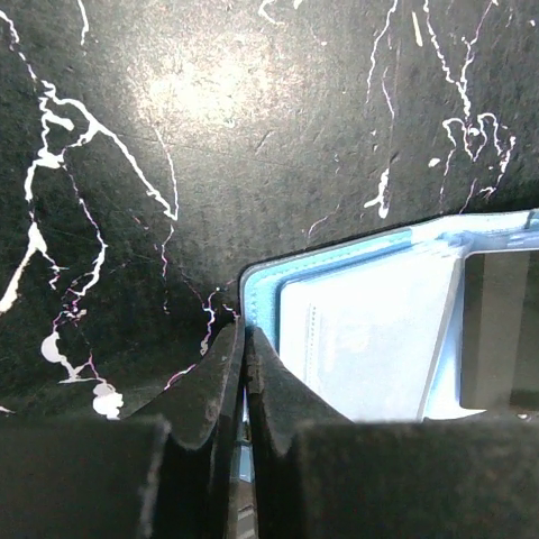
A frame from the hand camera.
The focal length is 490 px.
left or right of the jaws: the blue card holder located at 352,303 Right.
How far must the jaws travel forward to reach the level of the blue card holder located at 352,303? 10 millimetres.
